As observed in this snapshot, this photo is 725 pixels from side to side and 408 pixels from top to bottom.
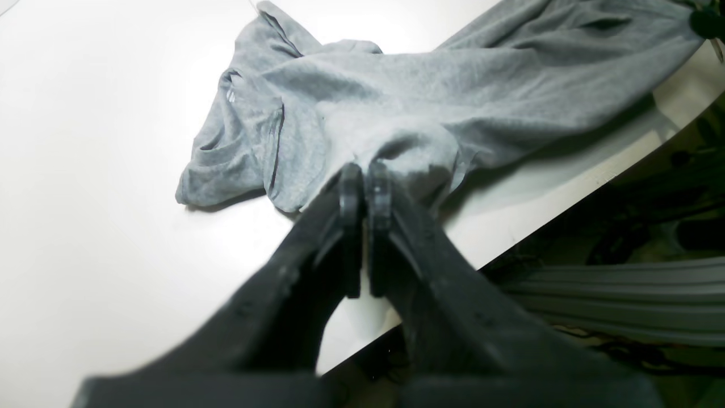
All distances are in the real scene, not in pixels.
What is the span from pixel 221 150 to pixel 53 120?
190 millimetres

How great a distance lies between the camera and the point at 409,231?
8.1cm

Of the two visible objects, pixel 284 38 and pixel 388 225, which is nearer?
pixel 388 225

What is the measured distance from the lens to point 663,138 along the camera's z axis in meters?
0.417

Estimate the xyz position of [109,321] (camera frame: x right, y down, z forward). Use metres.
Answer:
(-0.231, 0.108, 0.282)

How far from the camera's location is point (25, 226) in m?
0.294

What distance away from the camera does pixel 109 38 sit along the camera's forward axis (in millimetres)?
353

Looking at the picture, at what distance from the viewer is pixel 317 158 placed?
32.0 centimetres

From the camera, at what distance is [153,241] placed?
0.304 m

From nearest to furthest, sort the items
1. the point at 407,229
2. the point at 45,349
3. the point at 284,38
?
the point at 407,229
the point at 45,349
the point at 284,38

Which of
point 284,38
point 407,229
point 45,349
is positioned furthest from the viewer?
point 284,38

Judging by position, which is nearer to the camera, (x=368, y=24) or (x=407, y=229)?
(x=407, y=229)

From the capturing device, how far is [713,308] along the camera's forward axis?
9.41 inches

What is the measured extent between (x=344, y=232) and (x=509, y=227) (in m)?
0.330

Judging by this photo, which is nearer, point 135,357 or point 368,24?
point 135,357

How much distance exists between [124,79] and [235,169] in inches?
6.98

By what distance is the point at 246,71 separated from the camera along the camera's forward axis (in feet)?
1.137

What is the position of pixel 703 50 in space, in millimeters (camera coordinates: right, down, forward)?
(537, -242, 465)

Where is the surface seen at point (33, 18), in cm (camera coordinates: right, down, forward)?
(-37.7, -21.2, 35.2)

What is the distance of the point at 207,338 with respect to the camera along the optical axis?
5.6 centimetres

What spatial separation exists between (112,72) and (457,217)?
419mm

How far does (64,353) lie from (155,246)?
4.58 inches

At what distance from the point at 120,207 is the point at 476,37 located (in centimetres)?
43.8
